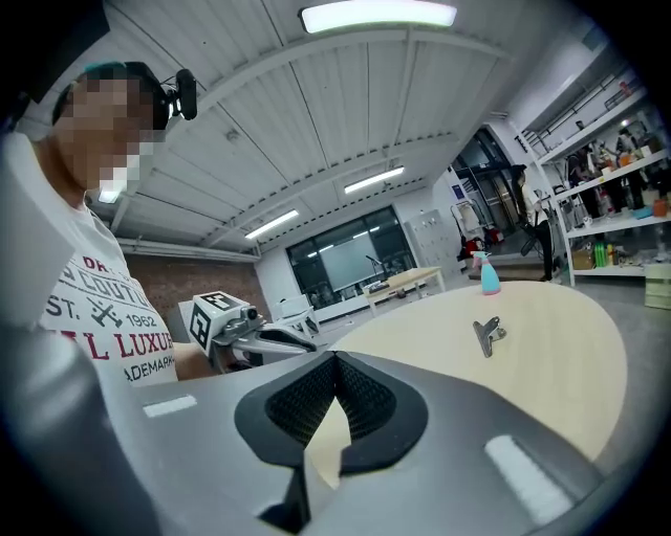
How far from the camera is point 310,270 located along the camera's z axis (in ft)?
14.035

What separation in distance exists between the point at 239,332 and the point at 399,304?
11.994 ft

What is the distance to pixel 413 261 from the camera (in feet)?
13.099

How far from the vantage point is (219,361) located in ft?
0.582

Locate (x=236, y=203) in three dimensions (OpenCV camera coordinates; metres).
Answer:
(-1.683, -1.079, 2.302)

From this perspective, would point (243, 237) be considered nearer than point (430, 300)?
No

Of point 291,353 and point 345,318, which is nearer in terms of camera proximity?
point 291,353

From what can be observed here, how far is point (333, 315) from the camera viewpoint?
4230 mm

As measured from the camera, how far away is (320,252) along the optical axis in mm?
4269

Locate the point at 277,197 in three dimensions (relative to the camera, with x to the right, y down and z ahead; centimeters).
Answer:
(-101.6, -120.9, 249.7)

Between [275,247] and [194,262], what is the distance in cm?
208.6

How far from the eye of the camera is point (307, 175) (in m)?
2.372

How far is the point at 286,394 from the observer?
5.9 centimetres

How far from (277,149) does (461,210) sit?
4.408 m

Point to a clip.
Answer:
[486, 335]

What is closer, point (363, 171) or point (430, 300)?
point (430, 300)

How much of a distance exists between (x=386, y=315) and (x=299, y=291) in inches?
139.64

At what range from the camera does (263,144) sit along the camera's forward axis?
4.930 feet
